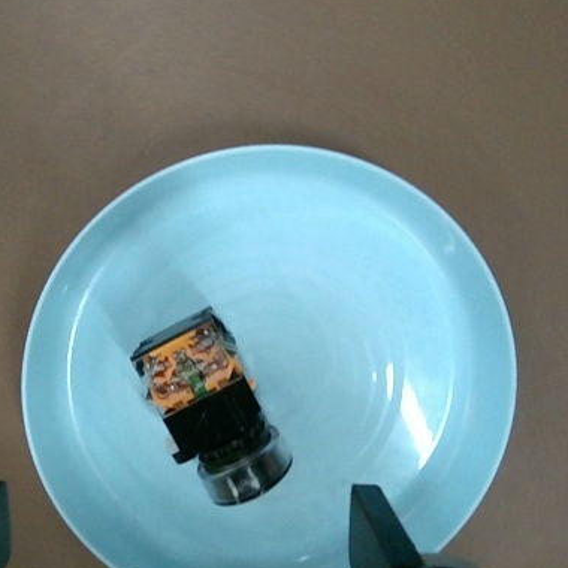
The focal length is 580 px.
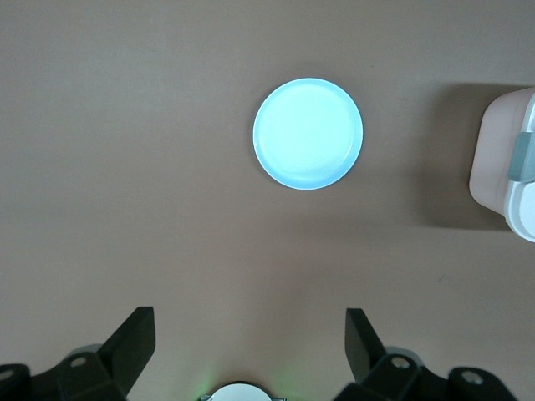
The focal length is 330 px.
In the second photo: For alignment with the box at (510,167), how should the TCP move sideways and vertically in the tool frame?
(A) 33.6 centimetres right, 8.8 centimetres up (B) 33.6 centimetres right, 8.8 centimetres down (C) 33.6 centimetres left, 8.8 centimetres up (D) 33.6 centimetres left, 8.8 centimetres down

A

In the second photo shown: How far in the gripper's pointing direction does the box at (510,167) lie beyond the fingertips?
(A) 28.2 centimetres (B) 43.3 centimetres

A

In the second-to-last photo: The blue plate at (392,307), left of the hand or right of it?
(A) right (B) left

A

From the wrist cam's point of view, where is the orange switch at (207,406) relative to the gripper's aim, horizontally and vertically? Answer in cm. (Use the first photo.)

0.7 centimetres right, 1.9 centimetres up

